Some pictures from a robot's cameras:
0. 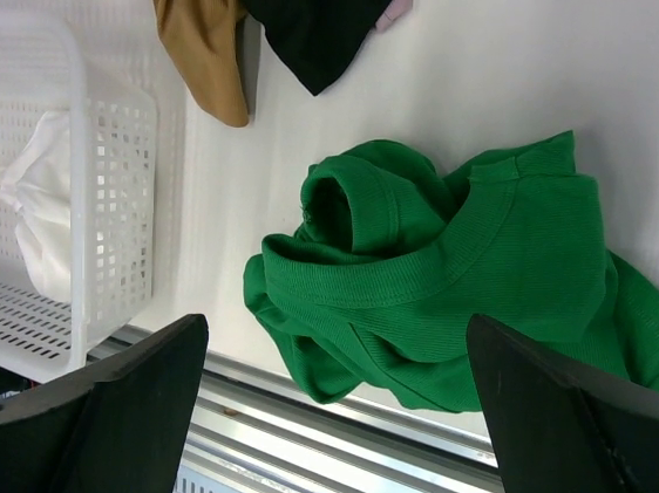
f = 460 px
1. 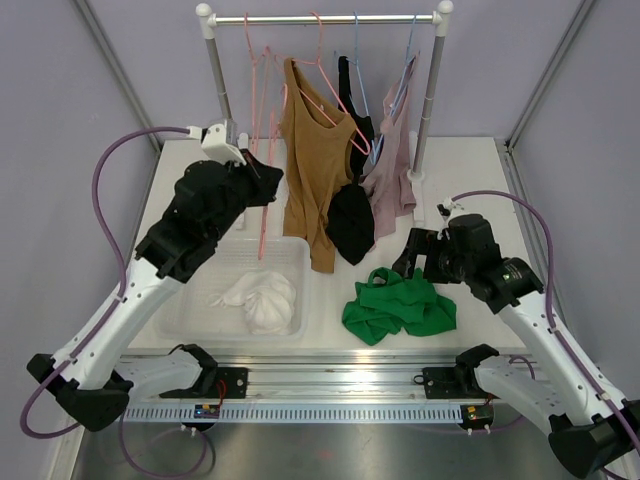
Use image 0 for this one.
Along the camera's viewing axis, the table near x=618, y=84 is 256 mm out.
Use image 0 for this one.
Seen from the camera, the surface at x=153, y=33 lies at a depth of 400 mm.
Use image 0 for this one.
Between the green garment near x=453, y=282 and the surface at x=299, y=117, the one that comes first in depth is the green garment near x=453, y=282.
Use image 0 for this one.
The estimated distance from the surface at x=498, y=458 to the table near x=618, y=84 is 233 mm.
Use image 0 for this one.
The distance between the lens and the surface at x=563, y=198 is 224 mm.
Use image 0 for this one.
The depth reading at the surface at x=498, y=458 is 119 mm.
